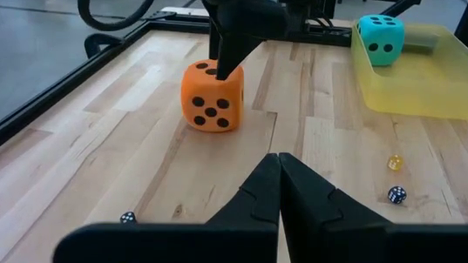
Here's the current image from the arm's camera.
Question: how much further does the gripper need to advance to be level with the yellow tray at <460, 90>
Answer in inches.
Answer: 11.7 in

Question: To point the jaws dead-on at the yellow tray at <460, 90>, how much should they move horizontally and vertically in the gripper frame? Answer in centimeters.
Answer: right by 28.9 cm and down by 5.0 cm

